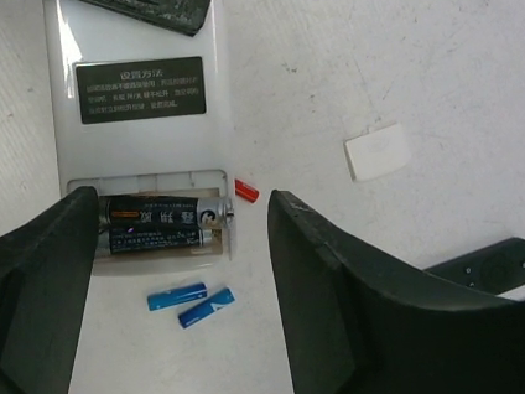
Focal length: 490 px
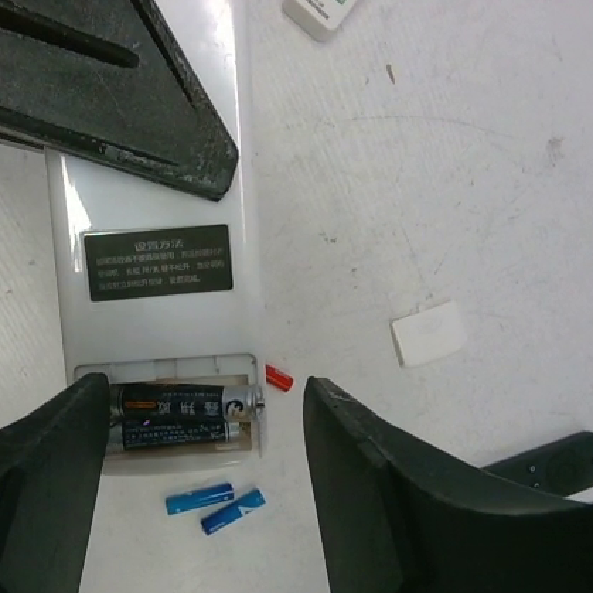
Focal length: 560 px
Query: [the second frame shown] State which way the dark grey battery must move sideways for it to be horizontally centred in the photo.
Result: Right
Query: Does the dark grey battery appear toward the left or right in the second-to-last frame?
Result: Left
